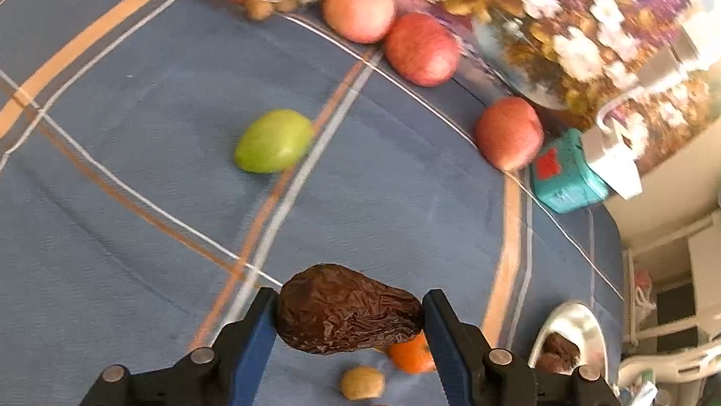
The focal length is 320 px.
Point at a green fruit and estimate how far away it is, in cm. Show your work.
Pixel: (280, 136)
Edge pixels: (254, 172), (295, 112)
Apparent size = √((295 − 254)² + (172 − 112)²) = 73 px
Real size ≈ 4.5 cm
Distance = focal length × real size / apparent size = 320 × 4.5 / 73 = 19.7 cm
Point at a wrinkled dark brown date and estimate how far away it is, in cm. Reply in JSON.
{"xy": [331, 309], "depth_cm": 9.5}
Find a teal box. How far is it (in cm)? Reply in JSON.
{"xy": [564, 183], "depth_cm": 30.5}
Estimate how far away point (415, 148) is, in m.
0.264
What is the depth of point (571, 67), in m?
0.275
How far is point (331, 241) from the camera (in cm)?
20.5
